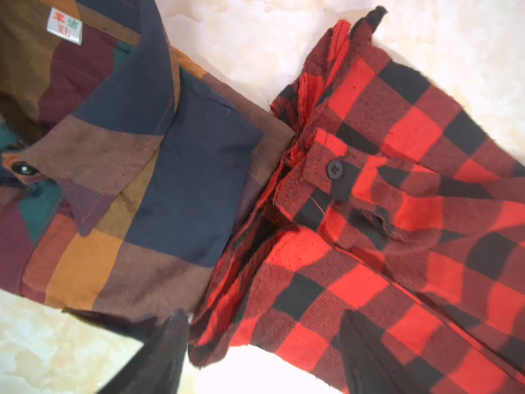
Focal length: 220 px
Question: If the two objects switched spots, which would shift left in the camera's view, the flannel at 402,225 or the black button at 21,167?
Answer: the flannel

Question: If a cover slid in from the right edge of the image, would the black button at 21,167 be hidden after or before the flannel at 402,225?
Answer: after

